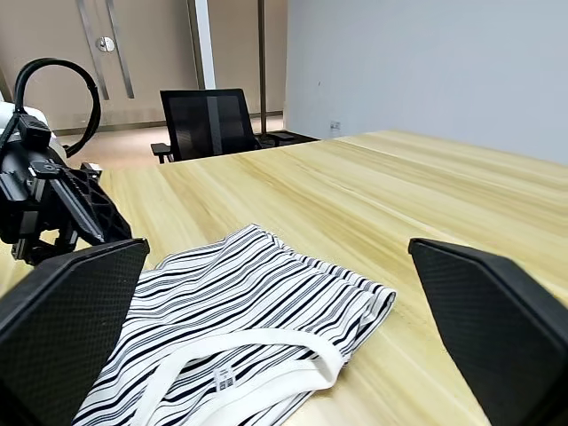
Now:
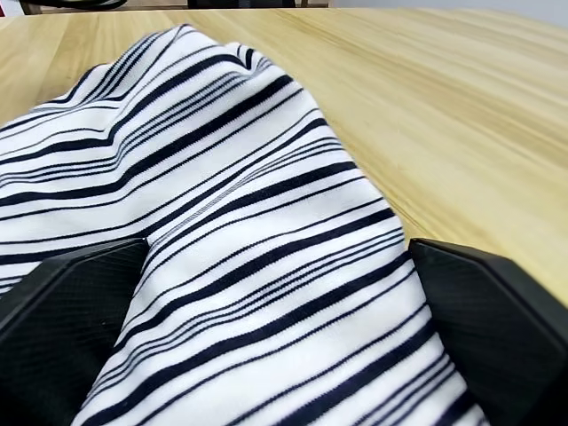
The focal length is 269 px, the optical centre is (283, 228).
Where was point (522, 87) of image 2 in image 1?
[380, 208]
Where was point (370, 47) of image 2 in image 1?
[294, 186]
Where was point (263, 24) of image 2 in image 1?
[226, 172]
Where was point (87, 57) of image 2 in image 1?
hidden
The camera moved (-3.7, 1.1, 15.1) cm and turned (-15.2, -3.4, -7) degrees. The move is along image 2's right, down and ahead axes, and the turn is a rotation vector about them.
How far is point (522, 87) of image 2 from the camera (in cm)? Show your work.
In image 1: (380, 208)
Lens distortion: small
Corrected for the turn = (380, 208) rotated by (15.2, 3.4, 7) degrees = (411, 146)
Parallax in x = 411 - 522 = -111 px
Pixels from centre = 411 - 283 = 128 px
Depth = (focal length · move right - pixels from centre · move ahead) / parallax = (269 · (-3.7) - 128 · 15.1) / (-111) = (-995.3 - 1932.8) / (-111) = -2928.1 / (-111) = 26.4 cm
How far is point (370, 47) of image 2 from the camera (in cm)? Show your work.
In image 1: (294, 186)
Lens distortion: small
Corrected for the turn = (294, 186) rotated by (15.2, 3.4, 7) degrees = (322, 110)
Parallax in y = 110 - 47 = 63 px
Pixels from centre = 110 - 228 = -118 px
Depth = (focal length · move down - pixels from centre · move ahead) / parallax = (269 · 1.1 - (-118) · 15.1) / 63 = (295.9 - (-1781.8)) / 63 = 2077.7 / 63 = 33.0 cm
